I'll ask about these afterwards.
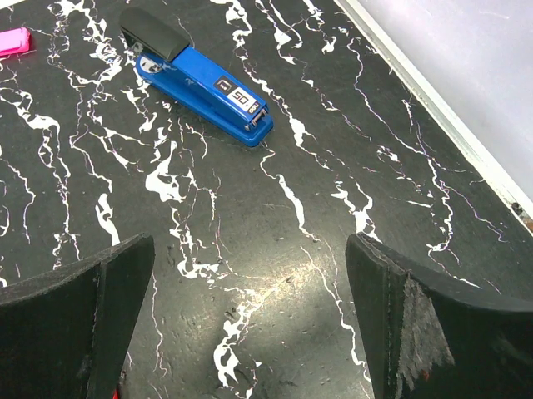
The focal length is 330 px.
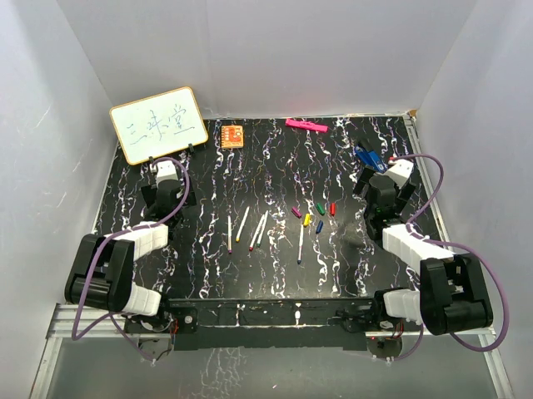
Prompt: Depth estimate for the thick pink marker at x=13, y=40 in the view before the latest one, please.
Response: ~13.2 inches

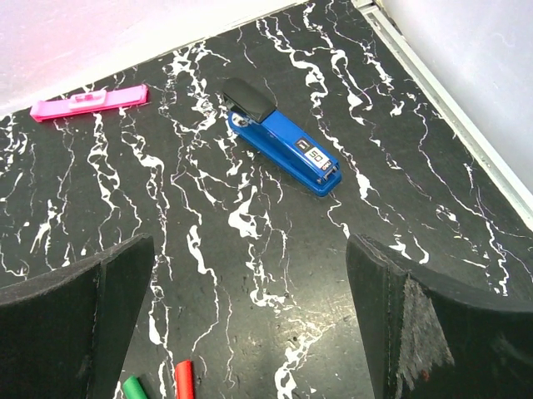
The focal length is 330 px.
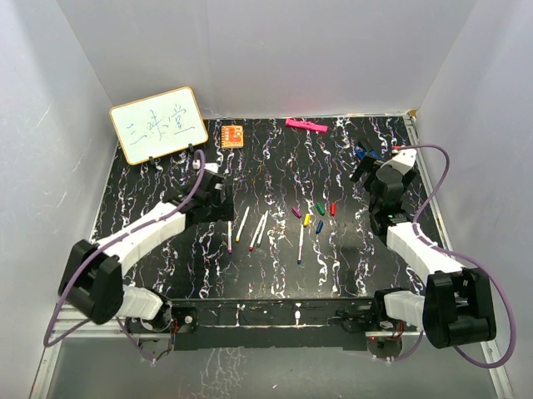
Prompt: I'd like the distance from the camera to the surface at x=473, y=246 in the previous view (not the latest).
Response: ~11.1 inches

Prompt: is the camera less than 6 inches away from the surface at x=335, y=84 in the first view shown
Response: nope

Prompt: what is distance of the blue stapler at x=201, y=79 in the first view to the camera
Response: ~10.2 inches

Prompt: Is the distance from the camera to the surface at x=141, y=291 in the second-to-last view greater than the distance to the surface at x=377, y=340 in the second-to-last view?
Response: yep

